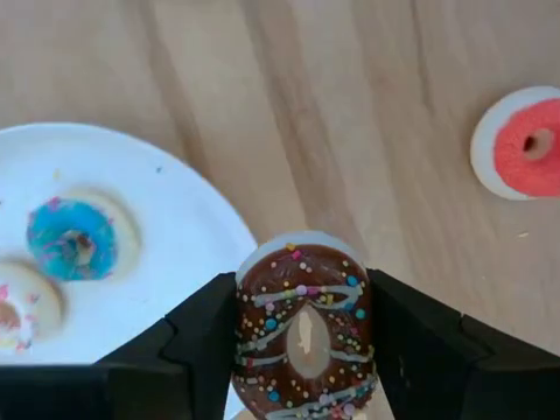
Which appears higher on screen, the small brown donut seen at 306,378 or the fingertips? the fingertips
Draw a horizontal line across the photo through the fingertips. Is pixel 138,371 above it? no
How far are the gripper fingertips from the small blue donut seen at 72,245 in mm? approx. 129 mm
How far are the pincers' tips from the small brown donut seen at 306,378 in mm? approx. 28 mm
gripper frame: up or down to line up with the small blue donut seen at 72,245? down
